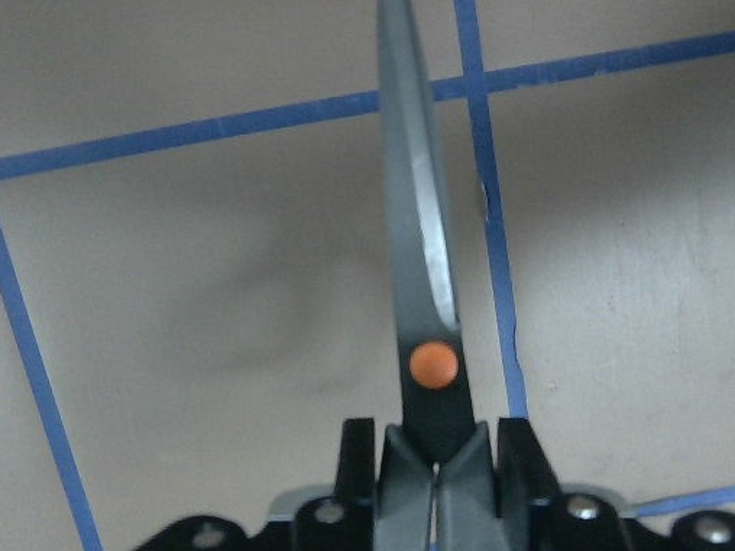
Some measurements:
Measured from the camera, the spot at pixel x=682, y=349 is 347 mm away.
From the camera's viewpoint, the farther of the spot at pixel x=136, y=229 and the spot at pixel x=601, y=524 is the spot at pixel x=136, y=229.
The image puts the spot at pixel x=52, y=420 at a depth of 342 mm.
The spot at pixel x=566, y=365 sits 346 mm from the camera.
As the crow flies, the spot at pixel x=298, y=81 to the spot at pixel x=52, y=420 is 210 mm.
The range from the camera to the spot at pixel x=128, y=438 is 343 mm.
